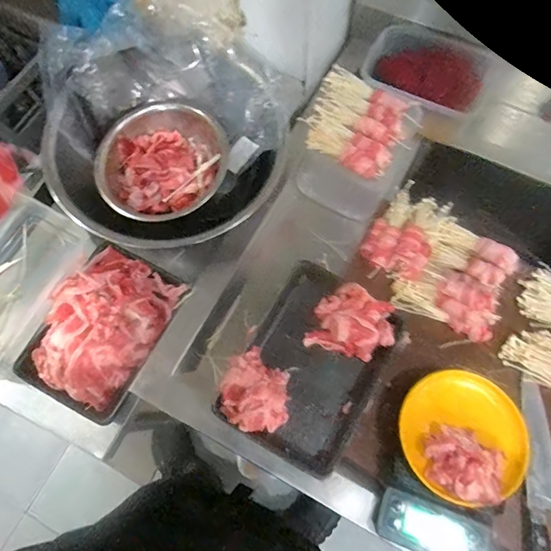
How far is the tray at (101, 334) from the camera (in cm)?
57.9
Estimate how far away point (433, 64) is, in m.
0.64
